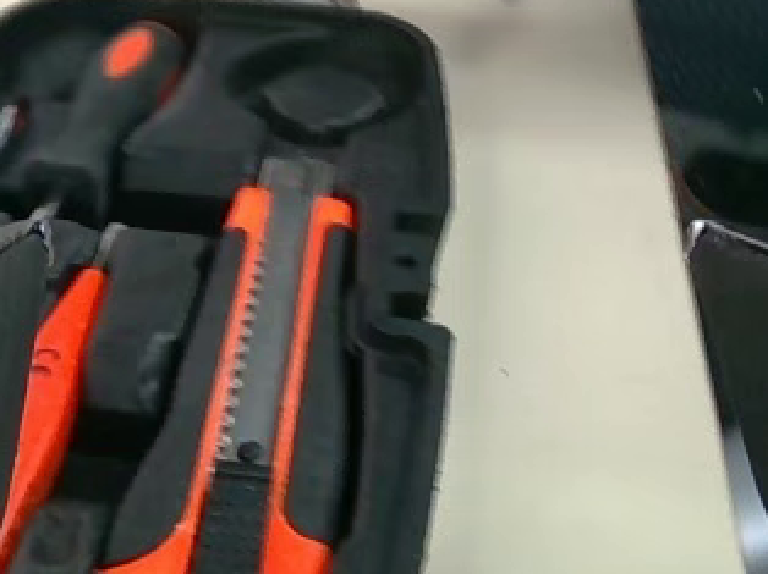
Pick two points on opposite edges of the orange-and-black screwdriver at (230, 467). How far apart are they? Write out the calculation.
Physical size ≈ 3.6 cm
Opposite edges: (158, 442), (340, 507)
Apparent size = √((340 − 158)² + (507 − 442)²) = 193 px
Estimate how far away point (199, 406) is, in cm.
19.1
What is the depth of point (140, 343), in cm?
20.0
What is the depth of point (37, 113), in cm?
27.5
